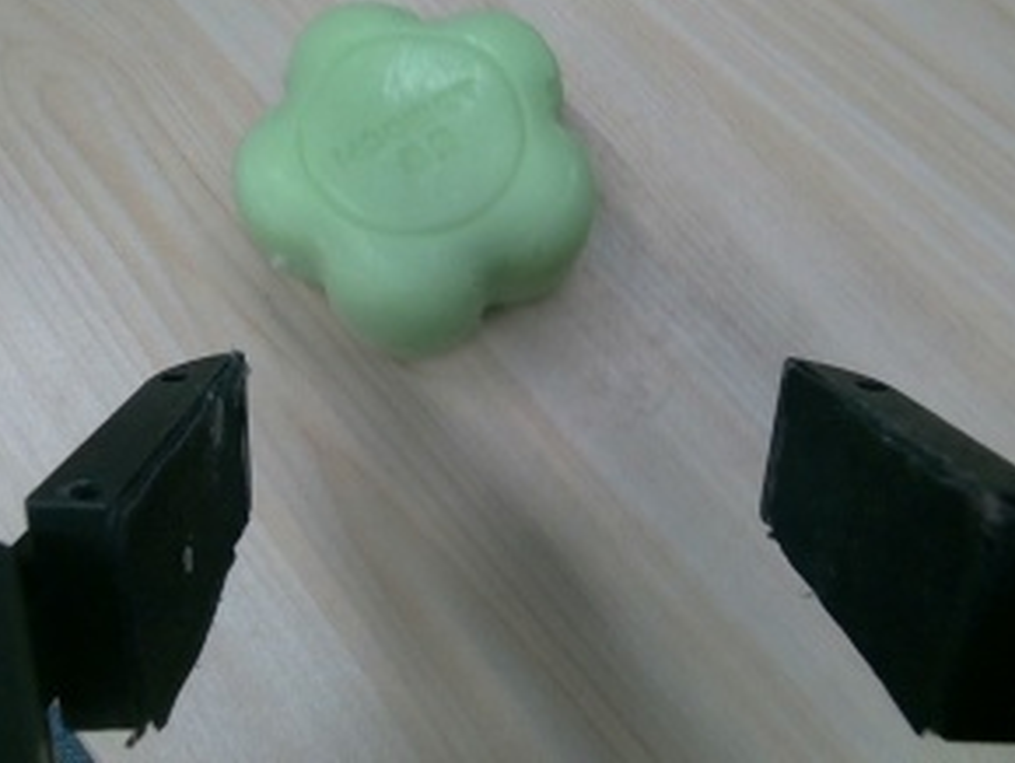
- What's the depth to the green flower-shaped soap bar located at (x=414, y=180)?
- 5.1 inches or so.
- Do you know how wide the green flower-shaped soap bar located at (x=414, y=180) is?
- I'd say 2.4 inches.
